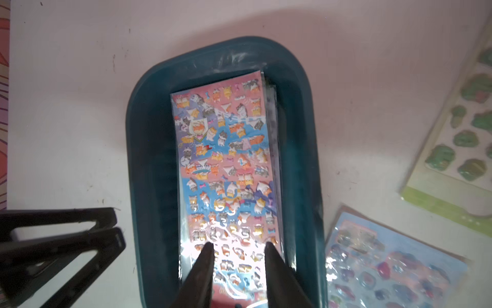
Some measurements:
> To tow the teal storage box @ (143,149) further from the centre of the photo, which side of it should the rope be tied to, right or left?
left
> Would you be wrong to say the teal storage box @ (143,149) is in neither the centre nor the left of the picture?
yes
